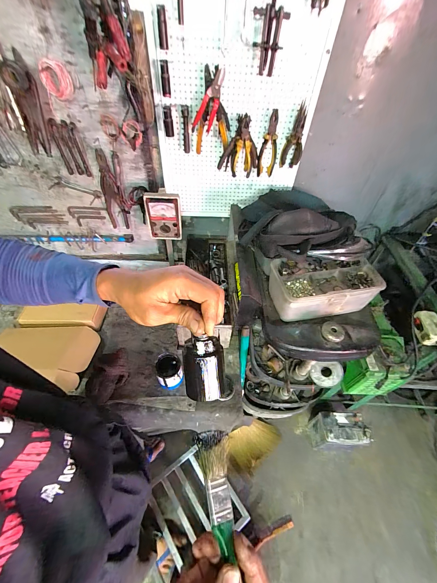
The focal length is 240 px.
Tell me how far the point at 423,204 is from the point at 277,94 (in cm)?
78.4

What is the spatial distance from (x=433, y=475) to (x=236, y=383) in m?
1.208

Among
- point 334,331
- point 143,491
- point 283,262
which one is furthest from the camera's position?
point 283,262

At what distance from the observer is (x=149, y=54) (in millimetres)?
685

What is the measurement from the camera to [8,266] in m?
0.318

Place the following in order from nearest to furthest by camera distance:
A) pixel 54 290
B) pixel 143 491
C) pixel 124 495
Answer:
pixel 54 290, pixel 124 495, pixel 143 491

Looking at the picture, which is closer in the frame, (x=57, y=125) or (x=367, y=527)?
(x=57, y=125)

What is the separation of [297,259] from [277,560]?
1187 millimetres

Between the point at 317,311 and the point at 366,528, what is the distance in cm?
111.3

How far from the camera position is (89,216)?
1039 millimetres

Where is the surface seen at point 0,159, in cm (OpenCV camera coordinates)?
(-77.5, -47.1, 86.3)

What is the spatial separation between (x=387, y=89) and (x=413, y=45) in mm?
102

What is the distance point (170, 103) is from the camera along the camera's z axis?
76.5 cm

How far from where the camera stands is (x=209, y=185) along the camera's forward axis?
961 mm

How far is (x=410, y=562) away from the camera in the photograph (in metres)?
0.972

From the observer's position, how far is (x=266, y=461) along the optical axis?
118.7 cm

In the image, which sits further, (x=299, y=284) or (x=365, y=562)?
(x=365, y=562)

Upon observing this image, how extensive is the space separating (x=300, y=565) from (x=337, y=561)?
15.4 centimetres

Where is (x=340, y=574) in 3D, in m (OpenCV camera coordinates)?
(0.489, 1.131, 0.969)

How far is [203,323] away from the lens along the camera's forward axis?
27.0cm

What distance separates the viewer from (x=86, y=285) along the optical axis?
12.03 inches

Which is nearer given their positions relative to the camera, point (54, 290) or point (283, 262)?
point (54, 290)

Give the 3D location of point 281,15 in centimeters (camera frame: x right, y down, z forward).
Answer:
(15.1, -66.0, 58.0)
